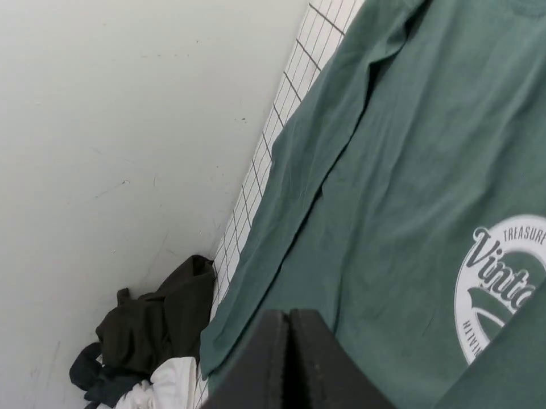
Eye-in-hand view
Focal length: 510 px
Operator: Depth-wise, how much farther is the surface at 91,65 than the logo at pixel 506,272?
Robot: Something like 45.5 cm.
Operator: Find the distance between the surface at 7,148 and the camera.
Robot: 75.4 cm from the camera.
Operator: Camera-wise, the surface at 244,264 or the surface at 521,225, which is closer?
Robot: It's the surface at 521,225.
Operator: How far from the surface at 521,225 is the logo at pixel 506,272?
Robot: It comes to 2.5 cm.
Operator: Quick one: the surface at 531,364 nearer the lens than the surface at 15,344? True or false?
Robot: true
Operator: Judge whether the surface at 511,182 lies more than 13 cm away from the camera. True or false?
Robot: true
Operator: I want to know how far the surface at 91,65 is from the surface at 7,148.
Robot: It's about 17.9 cm.
